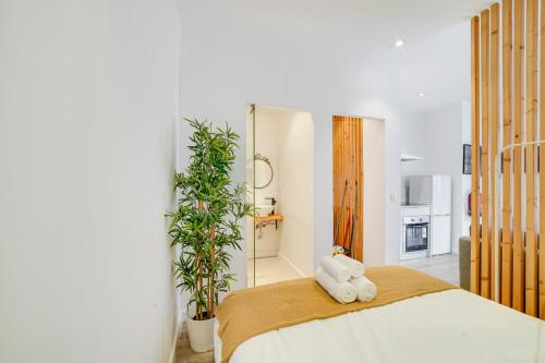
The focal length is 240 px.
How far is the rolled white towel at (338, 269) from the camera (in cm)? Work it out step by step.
Edges: (321, 259), (350, 278)
Actual size ~ 21.9 cm
Size in the image = sqrt((350 - 321)**2 + (278 - 259)**2) = 35 px
Distance from the camera = focal length * actual size / size in the image = 240 * 21.9 / 35 = 150.2 cm
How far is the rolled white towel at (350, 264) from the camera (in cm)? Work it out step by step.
Edges: (339, 254), (360, 276)
Actual size ~ 19.9 cm
Size in the image = sqrt((360 - 339)**2 + (276 - 254)**2) = 30 px
Distance from the camera = focal length * actual size / size in the image = 240 * 19.9 / 30 = 159.2 cm
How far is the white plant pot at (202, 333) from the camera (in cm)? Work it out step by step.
Edges: (200, 319), (200, 352)
Actual size ~ 25.8 cm
Size in the image = 352 - 319 = 33 px
Distance from the camera = focal length * actual size / size in the image = 240 * 25.8 / 33 = 187.6 cm
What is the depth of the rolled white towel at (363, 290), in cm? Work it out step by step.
Edges: (360, 276), (370, 301)
Actual size ~ 16.0 cm
Size in the image = sqrt((370 - 360)**2 + (301 - 276)**2) = 27 px
Distance from the camera = focal length * actual size / size in the image = 240 * 16.0 / 27 = 142.2 cm
